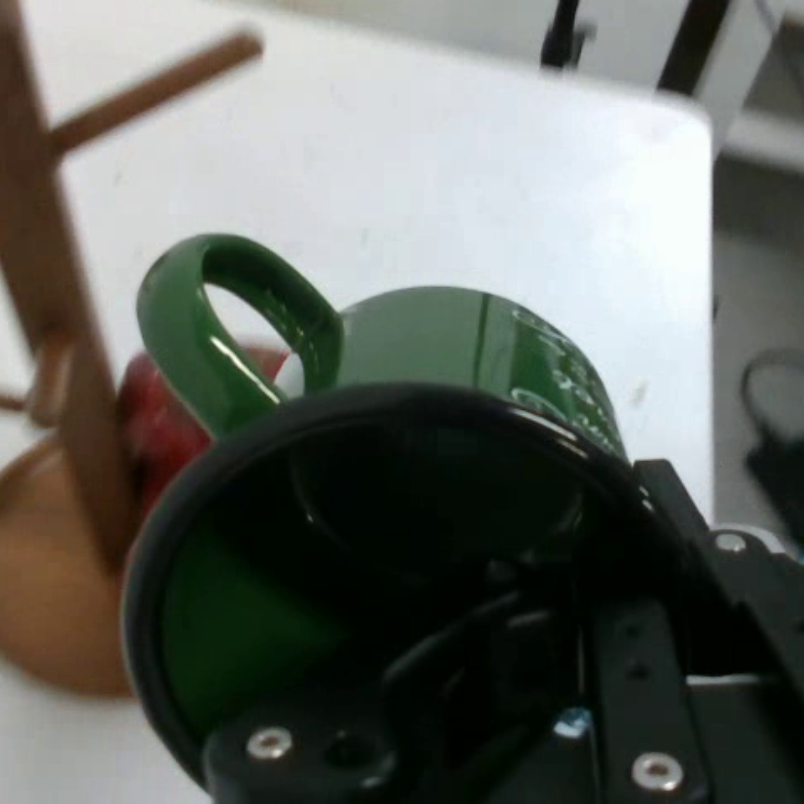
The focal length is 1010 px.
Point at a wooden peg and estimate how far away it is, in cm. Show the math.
Position in the image: (123, 108)
Opposite edges: (52, 143), (258, 38)
Apparent size = sqrt((258 - 52)^2 + (143 - 38)^2) = 231 px
Real size ≈ 6.2 cm
Depth = focal length * real size / apparent size = 1010 * 6.2 / 231 = 27.1 cm
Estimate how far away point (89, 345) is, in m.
0.321
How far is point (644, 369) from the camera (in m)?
0.589
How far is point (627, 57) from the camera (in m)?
1.238
